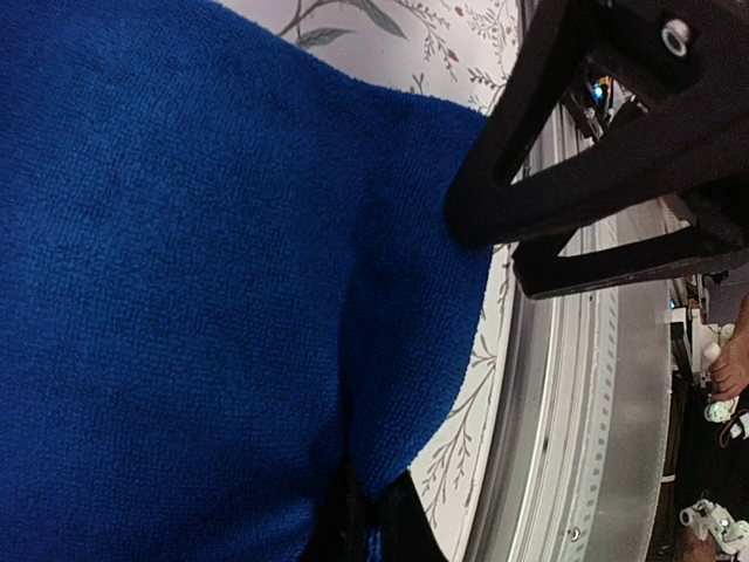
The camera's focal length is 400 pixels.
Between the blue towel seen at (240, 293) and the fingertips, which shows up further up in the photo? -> the blue towel seen at (240, 293)
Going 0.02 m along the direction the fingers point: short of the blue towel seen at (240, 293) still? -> no
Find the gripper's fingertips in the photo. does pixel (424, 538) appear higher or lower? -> lower
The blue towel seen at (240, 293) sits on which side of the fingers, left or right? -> left
